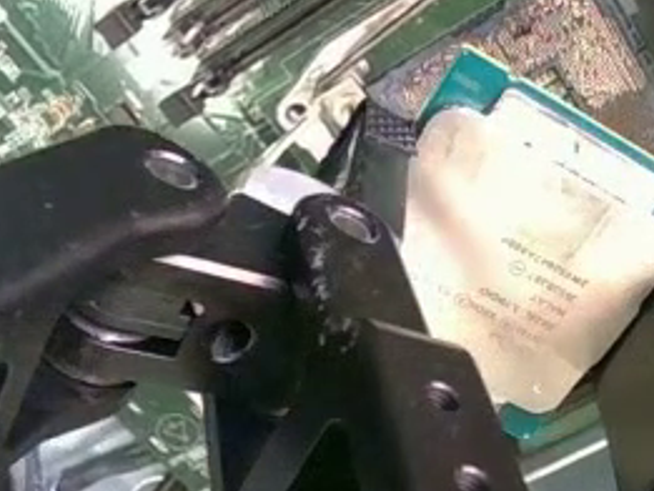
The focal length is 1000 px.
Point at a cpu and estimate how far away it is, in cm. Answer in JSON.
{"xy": [567, 236], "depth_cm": 14.9}
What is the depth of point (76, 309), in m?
0.103
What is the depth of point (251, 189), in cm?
12.4
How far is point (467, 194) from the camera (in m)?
0.145
